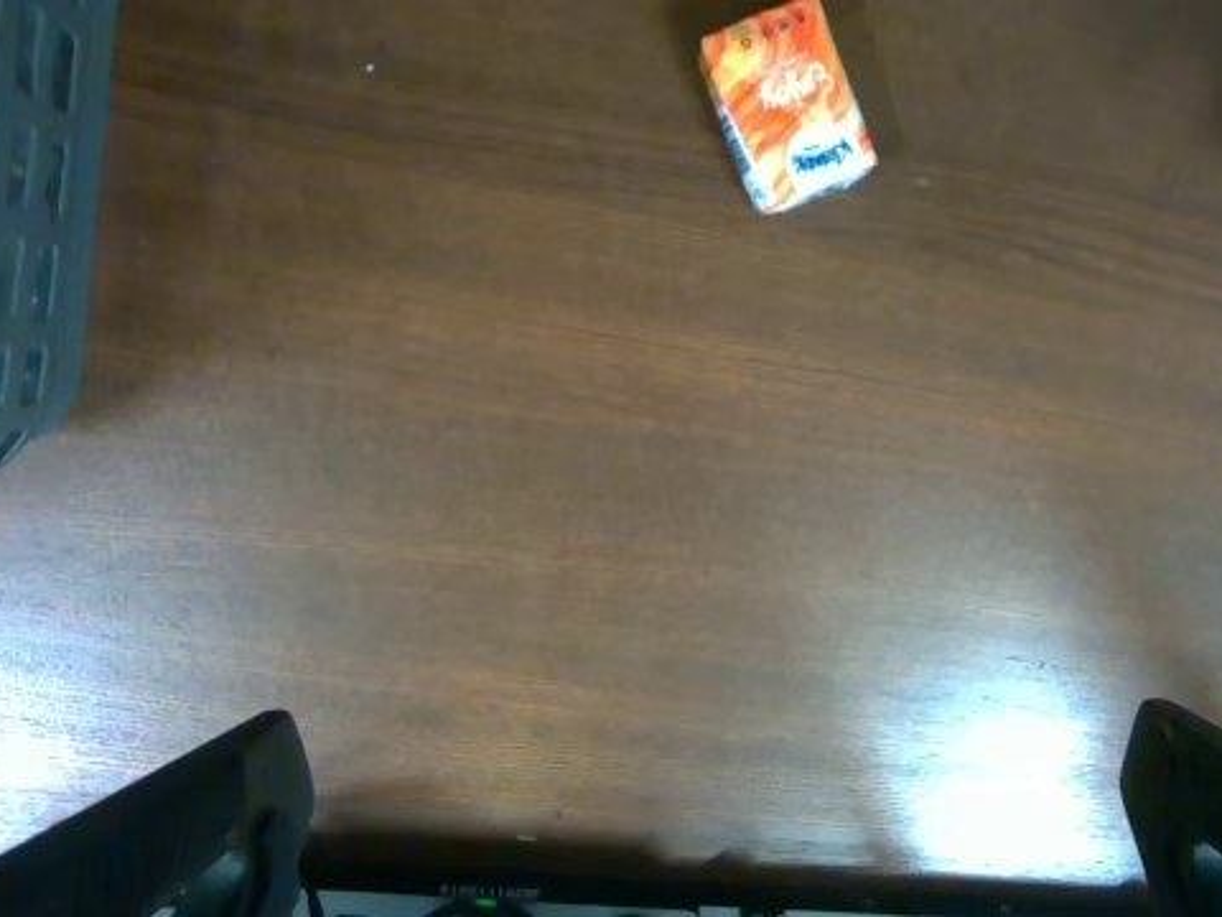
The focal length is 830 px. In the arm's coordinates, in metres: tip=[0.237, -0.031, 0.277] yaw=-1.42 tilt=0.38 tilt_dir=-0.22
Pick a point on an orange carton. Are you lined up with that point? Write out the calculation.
Orange carton: pixel (775, 72)
Where the gripper would land: (627, 469)
Offset right in the picture ≈ 0.058 m
Offset up in the picture ≈ 0.168 m
Picture right, in the arm's axes = (cos(yaw), sin(yaw)) = (cos(-1.42), sin(-1.42)) = (0.150, -0.989)
Picture up, in the arm's axes = (-sin(yaw), cos(yaw)) = (0.989, 0.150)
Move = offset right × picture right + offset up × picture up = 0.058 × (0.150, -0.989) + 0.168 × (0.989, 0.150) = (0.175, -0.032) m
New position = tip + move = (0.237, -0.031) + (0.175, -0.032) = (0.412, -0.063) m
Distance to move = √(0.175² + (-0.032)²) = 0.178 m
Lined up (within 0.02 m)? 0.178 ≥ 0.02, so no
